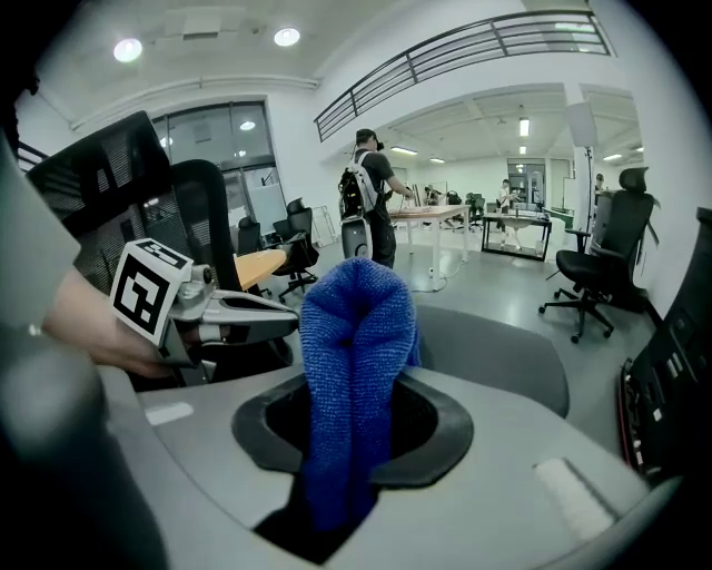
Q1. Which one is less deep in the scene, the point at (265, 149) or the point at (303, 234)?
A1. the point at (303, 234)

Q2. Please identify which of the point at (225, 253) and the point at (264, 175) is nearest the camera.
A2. the point at (225, 253)

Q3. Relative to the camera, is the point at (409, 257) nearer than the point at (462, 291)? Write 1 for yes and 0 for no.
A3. 0

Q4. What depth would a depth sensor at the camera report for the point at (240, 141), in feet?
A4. roughly 10.1 feet

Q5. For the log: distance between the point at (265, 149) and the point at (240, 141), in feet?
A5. roughly 2.2 feet

